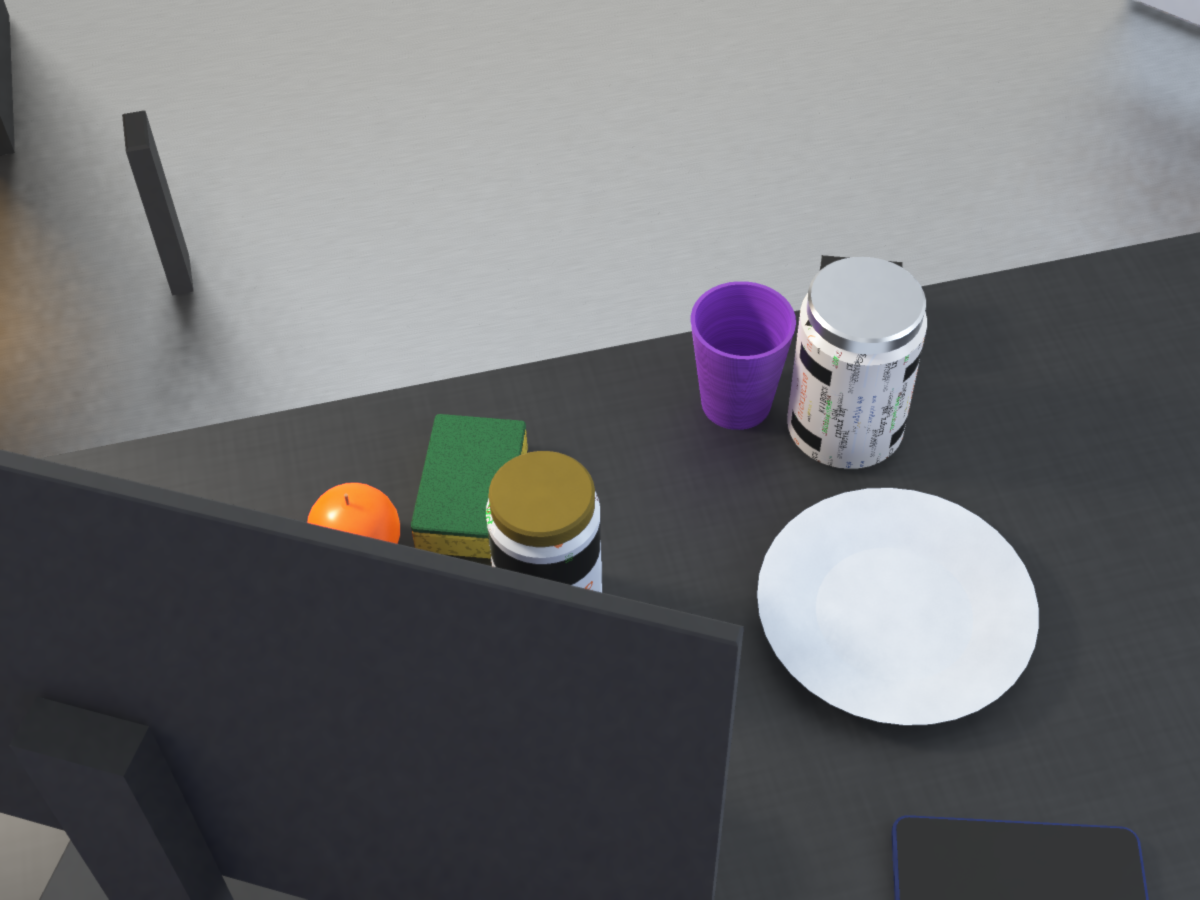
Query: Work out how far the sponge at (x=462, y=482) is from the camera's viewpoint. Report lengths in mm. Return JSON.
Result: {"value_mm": 1105}
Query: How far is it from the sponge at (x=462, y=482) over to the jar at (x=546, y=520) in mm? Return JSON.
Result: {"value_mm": 158}
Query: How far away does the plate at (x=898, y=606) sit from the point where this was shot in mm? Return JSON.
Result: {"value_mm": 1071}
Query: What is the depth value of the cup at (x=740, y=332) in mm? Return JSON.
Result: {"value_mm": 1165}
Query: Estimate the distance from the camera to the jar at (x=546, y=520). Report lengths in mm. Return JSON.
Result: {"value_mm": 961}
